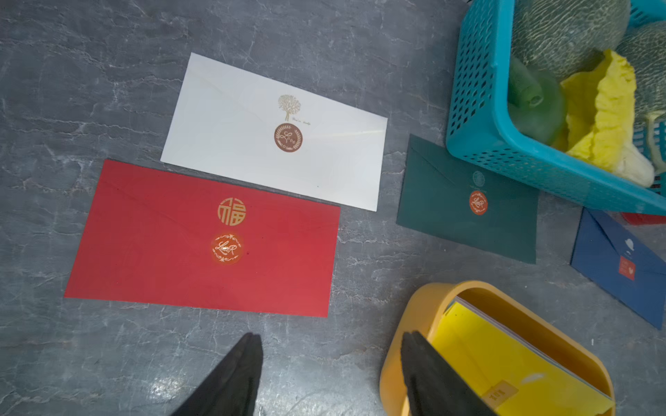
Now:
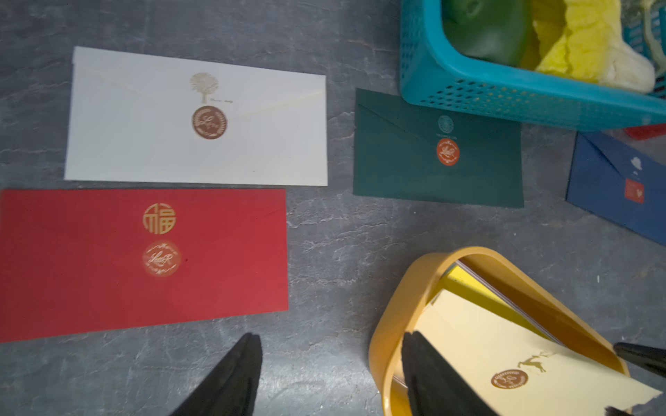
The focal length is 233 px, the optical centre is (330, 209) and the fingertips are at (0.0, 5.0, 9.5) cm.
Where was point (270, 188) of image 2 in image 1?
[328, 204]
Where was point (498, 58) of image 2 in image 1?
[537, 137]
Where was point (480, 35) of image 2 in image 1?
[527, 117]
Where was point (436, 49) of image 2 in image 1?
[501, 122]
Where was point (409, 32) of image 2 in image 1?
[465, 99]
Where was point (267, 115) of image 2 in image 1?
[336, 141]
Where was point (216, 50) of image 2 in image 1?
[303, 79]
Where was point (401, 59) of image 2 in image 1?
[451, 118]
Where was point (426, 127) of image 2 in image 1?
[463, 178]
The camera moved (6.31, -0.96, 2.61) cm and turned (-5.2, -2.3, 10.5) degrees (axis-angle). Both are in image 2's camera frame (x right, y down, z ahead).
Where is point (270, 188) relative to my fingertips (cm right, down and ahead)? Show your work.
Match in image 1: (328, 204)
Lens distortion: small
With the camera's turn undone = (328, 204) rotated by (5.2, 2.3, -10.5) degrees = (334, 182)
Parallax in x = 334 - 270 = 64 px
Pixels from centre = 334 - 330 = 4 px
Depth = (focal length * move right - pixels from centre * move ahead) / parallax = (233 * 6.31 - 4 * 2.61) / 64 = (1470.23 - 10.44) / 64 = 1459.79 / 64 = 22.8 cm
Right of the camera = (x - centre x) * depth / focal length = (270 - 330) * 22.8 / 233 = -5.9 cm
Down from the camera = (y - centre y) * depth / focal length = (188 - 209) * 22.8 / 233 = -2.1 cm
Offset = (right, down, depth) - fingertips = (-5.9, -2.1, 22.8) - (0.0, 5.0, 9.5) = (-5.9, -7.1, 13.3) cm
Is that point where the fingertips would close? no
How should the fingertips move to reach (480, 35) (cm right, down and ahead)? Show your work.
Match in image 1: (527, 117)
Lens distortion: small
With the camera's turn undone = (527, 117) rotated by (5.2, 2.3, -10.5) degrees = (530, 49)
Parallax in x = 530 - 480 = 50 px
Pixels from centre = 530 - 330 = 200 px
Depth = (focal length * move right - pixels from centre * move ahead) / parallax = (233 * 6.31 - 200 * 2.61) / 50 = (1470.23 - 522) / 50 = 948.23 / 50 = 19.0 cm
Right of the camera: about 12.2 cm
Down from the camera: about -13.4 cm
Offset = (right, down, depth) - fingertips = (12.2, -13.4, 19.0) - (0.0, 5.0, 9.5) = (12.2, -18.4, 9.5) cm
Is that point where the fingertips would close? no
